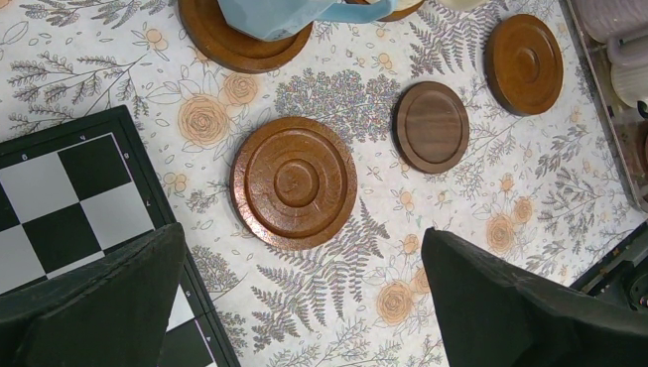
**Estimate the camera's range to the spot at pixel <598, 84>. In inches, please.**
About 20.8 inches.

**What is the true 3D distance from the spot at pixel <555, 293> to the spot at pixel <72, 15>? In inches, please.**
About 13.1 inches.

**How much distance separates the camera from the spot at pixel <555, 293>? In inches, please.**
About 3.6 inches.

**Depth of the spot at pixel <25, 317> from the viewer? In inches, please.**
About 2.6 inches.

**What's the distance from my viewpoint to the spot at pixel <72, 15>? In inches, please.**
About 11.5 inches.

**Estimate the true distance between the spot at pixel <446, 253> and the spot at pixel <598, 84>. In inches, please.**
About 20.3 inches.

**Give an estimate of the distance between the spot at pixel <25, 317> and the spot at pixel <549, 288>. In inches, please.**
About 4.0 inches.

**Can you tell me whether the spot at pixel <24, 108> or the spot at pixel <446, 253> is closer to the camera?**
The spot at pixel <446, 253>.

